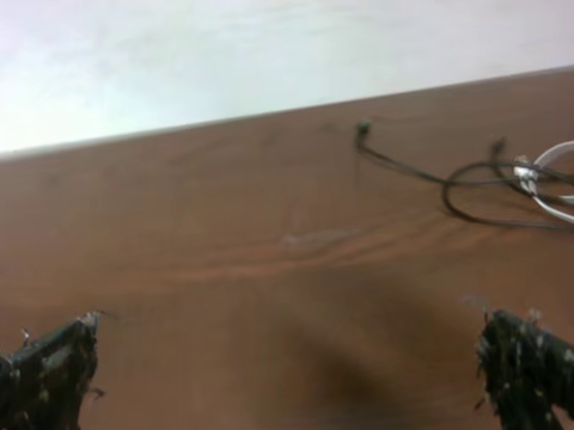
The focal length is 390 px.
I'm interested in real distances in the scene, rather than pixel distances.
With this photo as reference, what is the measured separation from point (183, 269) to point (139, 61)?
360 mm

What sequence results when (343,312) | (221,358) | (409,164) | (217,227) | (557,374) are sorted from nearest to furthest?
(557,374)
(221,358)
(343,312)
(217,227)
(409,164)

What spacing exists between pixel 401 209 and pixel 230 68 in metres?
0.346

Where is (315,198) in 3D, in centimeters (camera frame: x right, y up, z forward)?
(3.2, 1.9, 45.2)

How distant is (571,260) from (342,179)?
0.785 feet

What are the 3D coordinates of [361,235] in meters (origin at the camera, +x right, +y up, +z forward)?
(0.076, -0.021, 0.398)

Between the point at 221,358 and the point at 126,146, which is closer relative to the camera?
the point at 221,358

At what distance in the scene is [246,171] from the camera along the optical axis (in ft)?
1.674

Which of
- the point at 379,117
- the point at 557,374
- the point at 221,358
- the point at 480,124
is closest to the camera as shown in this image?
the point at 557,374

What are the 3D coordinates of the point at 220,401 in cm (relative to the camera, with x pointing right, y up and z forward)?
(-4.9, -13.8, 28.4)

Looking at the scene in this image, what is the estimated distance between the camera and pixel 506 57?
60.7 centimetres

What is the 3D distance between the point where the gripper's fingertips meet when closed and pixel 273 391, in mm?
215

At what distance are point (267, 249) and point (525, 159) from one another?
33.0 centimetres

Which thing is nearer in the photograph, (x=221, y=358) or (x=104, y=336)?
(x=221, y=358)

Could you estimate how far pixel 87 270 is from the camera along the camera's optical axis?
40.0 cm

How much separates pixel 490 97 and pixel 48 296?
2.111 feet

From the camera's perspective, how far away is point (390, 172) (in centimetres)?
47.5

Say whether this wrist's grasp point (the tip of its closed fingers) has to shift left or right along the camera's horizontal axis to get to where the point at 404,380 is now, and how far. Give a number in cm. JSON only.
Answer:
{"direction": "right", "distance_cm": 8.8}

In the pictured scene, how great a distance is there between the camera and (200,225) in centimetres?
43.7

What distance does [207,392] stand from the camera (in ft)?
0.953

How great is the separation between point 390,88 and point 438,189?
0.255m

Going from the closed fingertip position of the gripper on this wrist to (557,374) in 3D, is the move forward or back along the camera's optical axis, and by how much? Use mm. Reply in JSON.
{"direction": "back", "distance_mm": 27}

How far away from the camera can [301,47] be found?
22.67 inches

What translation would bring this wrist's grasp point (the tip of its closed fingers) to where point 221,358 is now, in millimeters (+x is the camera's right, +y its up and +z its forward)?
(-50, -81, 215)

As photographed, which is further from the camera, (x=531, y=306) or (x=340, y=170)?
(x=340, y=170)

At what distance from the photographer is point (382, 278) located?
355 mm

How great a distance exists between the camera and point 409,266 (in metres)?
0.363
